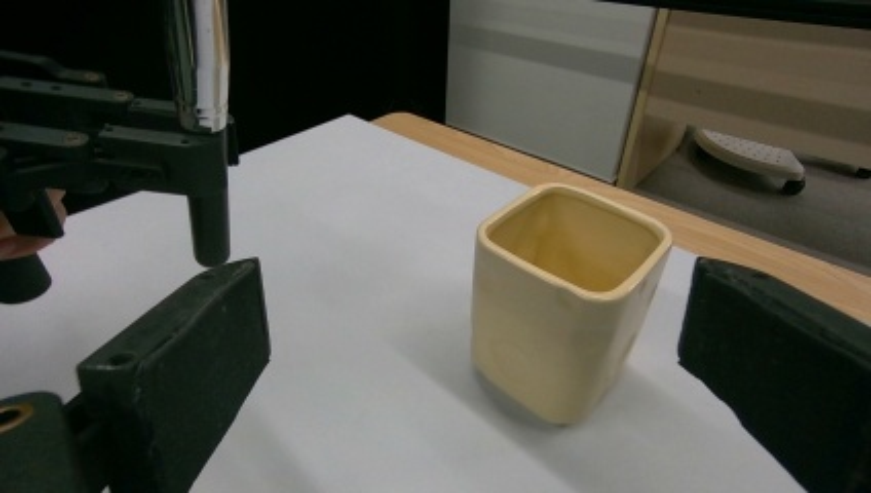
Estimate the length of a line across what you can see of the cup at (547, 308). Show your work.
True size ≈ 12.8 cm
Endpoints: (511, 398), (593, 194)
Size in the image = √((593 - 511)² + (398 - 194)²) = 220 px
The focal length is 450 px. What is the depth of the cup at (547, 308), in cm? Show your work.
Distance from the camera = focal length · true size / size in the image = 450 · 12.8 / 220 = 26.2 cm
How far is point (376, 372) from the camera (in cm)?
29.2
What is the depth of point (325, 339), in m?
0.315
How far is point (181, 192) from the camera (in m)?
0.169
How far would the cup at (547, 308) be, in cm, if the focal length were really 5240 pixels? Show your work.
Distance from the camera = focal length · true size / size in the image = 5240 · 12.8 / 220 = 304.9 cm
